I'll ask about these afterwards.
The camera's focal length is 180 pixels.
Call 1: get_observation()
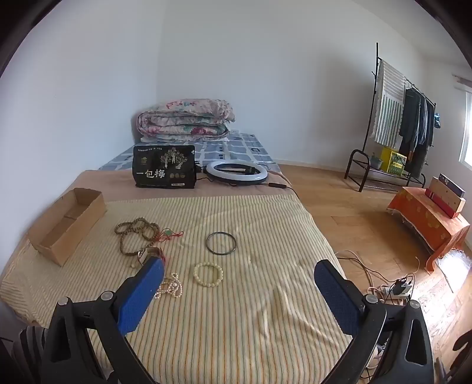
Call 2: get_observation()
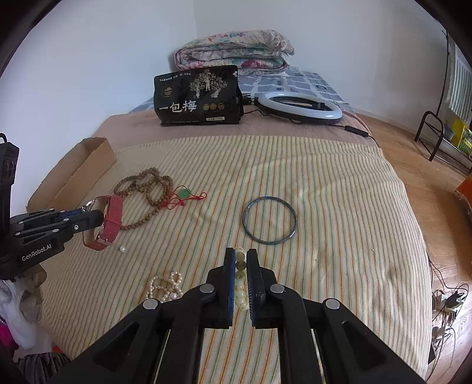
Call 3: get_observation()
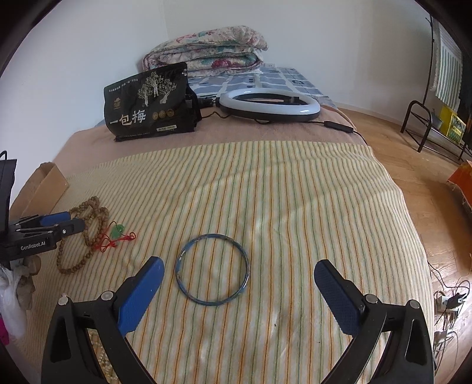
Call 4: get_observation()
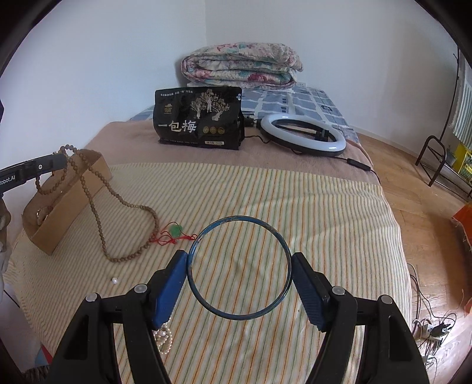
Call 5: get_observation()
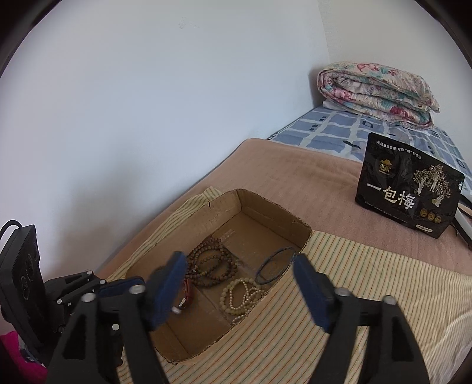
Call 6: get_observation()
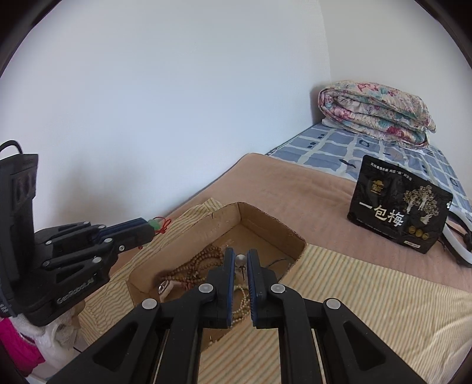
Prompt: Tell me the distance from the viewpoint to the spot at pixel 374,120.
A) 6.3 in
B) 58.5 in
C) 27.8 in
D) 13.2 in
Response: C) 27.8 in

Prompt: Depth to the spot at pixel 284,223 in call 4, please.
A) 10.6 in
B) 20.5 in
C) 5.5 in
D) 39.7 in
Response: A) 10.6 in

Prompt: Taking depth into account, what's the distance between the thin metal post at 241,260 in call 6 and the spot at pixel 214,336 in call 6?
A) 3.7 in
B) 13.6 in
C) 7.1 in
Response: C) 7.1 in

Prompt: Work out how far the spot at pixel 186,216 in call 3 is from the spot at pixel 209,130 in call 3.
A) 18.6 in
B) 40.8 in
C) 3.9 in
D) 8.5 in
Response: D) 8.5 in

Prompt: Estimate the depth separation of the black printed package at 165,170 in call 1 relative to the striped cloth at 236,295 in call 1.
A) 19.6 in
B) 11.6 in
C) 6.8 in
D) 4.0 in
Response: B) 11.6 in

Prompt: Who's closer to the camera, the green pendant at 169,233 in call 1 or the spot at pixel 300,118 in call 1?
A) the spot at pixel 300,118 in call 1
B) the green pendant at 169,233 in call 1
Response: B) the green pendant at 169,233 in call 1

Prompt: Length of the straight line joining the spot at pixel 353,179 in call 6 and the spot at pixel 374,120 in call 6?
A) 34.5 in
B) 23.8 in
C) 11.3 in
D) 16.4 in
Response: B) 23.8 in

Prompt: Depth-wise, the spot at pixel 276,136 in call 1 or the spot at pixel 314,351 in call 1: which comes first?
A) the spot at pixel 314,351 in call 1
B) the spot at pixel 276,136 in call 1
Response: A) the spot at pixel 314,351 in call 1

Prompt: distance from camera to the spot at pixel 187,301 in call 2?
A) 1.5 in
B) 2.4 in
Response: B) 2.4 in

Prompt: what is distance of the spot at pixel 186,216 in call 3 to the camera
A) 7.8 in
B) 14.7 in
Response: A) 7.8 in

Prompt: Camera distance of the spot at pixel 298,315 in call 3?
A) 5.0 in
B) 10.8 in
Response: A) 5.0 in

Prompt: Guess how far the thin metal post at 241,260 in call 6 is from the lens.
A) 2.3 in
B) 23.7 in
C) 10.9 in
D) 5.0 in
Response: D) 5.0 in

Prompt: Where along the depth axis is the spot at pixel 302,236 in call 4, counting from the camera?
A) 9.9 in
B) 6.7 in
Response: A) 9.9 in

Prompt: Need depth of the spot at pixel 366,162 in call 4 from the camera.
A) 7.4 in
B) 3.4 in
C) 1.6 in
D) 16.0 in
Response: D) 16.0 in

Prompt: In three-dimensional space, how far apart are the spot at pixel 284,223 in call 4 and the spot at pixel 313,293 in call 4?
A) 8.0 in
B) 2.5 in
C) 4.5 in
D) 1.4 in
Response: A) 8.0 in

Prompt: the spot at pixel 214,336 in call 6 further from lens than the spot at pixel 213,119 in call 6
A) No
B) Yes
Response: A) No

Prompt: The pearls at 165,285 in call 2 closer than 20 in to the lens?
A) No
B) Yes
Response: B) Yes

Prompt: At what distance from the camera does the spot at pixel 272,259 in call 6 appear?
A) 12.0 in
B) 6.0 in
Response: A) 12.0 in

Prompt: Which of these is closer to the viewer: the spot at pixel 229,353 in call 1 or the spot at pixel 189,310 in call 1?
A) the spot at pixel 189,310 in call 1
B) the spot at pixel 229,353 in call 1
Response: B) the spot at pixel 229,353 in call 1

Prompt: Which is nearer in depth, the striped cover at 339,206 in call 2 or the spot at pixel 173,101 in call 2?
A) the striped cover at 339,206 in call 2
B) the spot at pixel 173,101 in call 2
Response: A) the striped cover at 339,206 in call 2

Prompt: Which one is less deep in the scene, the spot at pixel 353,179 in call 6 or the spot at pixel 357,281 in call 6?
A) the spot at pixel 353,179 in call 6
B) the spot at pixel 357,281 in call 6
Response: B) the spot at pixel 357,281 in call 6

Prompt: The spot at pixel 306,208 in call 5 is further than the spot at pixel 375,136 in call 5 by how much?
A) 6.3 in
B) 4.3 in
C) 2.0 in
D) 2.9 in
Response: B) 4.3 in

